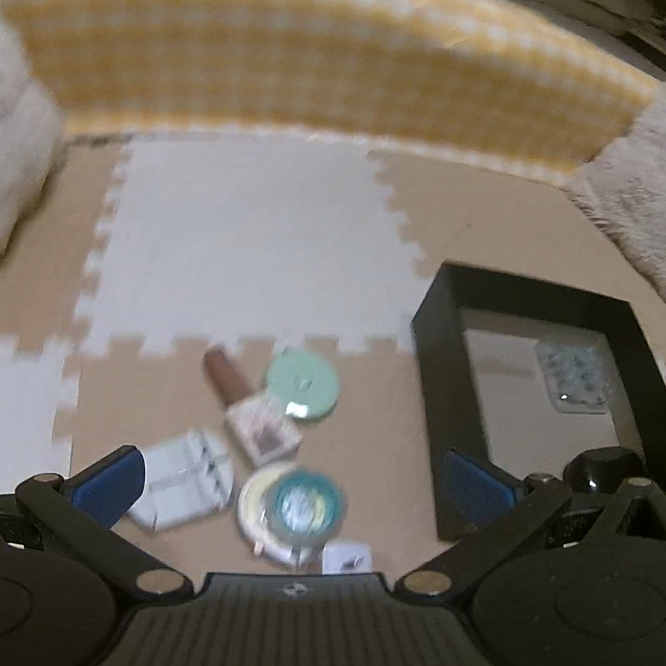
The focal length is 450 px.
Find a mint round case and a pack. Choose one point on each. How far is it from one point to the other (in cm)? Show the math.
Mint round case: at (302, 384), depth ≈ 29.2 cm
Pack: at (574, 378), depth ≈ 33.7 cm
Difference across the image ≈ 23.7 cm
Depth difference = 33.7 - 29.2 = 4.5 cm
Distance = √(difference across the image² + depth difference²) = √(23.7² + 4.5²) = 24.1 cm
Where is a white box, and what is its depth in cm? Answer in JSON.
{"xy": [186, 478], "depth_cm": 23.8}
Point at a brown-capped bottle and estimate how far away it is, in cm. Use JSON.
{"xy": [247, 406], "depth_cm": 26.7}
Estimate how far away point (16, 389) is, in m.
0.27
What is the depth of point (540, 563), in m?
0.06
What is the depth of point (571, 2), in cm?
110.3
